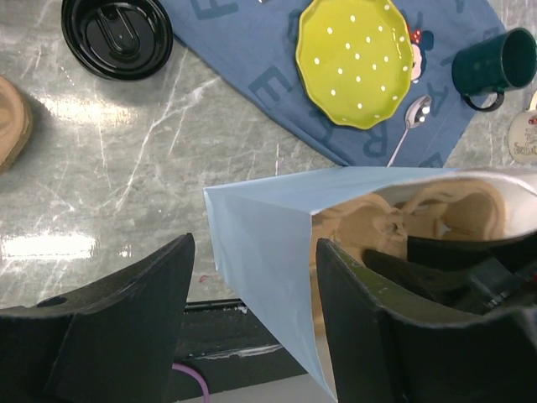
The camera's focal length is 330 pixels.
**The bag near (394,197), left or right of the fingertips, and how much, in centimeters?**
right by 10.2 cm

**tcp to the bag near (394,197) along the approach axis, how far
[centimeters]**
8.3 cm

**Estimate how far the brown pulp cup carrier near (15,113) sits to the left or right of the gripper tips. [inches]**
left by 8.4 in

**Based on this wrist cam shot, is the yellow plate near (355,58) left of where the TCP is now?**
no

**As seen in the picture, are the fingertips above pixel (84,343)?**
yes

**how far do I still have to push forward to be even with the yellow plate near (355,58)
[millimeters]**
377 mm

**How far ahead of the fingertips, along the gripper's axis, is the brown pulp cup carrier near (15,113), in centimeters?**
15.3 cm

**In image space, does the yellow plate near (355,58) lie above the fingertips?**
yes

